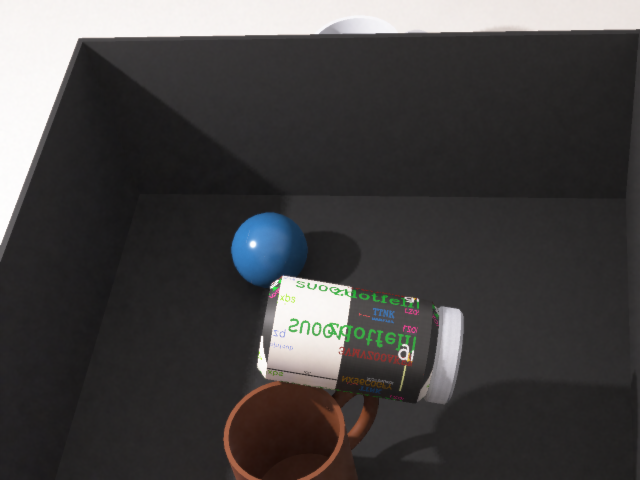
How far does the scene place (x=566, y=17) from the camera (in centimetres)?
108.7

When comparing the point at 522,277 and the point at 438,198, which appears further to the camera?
the point at 438,198

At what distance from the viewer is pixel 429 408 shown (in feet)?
2.787

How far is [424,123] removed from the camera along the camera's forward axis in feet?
2.982

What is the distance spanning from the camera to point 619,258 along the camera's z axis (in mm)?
908

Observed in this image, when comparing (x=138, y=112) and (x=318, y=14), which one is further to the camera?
(x=318, y=14)

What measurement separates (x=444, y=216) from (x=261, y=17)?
0.306m

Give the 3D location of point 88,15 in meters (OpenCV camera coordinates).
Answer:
(-0.223, -0.216, 1.182)

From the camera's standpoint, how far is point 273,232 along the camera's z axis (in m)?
0.898

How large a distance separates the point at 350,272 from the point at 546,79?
0.207 metres

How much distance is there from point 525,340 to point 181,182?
1.021ft

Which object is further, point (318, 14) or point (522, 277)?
point (318, 14)

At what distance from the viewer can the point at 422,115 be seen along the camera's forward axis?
0.903m

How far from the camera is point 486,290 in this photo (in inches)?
35.69

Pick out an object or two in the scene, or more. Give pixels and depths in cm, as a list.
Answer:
- ball [269,249]: 89.4 cm

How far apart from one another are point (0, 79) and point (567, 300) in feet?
1.873

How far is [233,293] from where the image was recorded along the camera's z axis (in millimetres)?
937

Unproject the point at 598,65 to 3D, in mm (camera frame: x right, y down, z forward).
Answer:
(191, -120, 843)
